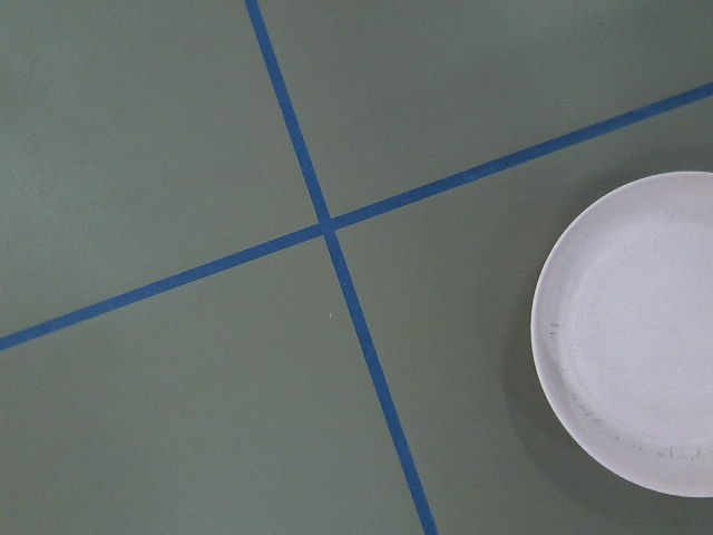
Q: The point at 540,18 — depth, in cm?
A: 41.5 centimeters
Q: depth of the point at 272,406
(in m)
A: 0.410 meters
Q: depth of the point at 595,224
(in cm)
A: 39.1 centimeters
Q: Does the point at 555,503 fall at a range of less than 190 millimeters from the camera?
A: no
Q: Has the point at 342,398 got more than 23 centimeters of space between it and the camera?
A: yes
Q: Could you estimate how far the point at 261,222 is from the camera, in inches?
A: 16.5 inches
